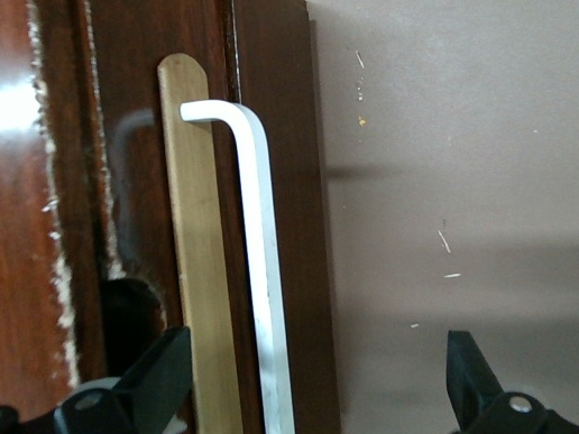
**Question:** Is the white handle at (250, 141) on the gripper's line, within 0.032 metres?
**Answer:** Nope

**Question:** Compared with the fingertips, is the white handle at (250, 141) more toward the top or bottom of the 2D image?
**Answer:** The white handle at (250, 141) is closer to the top edge than the fingertips.

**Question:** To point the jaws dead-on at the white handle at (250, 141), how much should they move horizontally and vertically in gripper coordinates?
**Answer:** It's 0.026 metres left and 0.075 metres up.

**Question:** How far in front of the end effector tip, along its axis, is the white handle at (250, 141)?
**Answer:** 0.006 metres in the pointing direction.

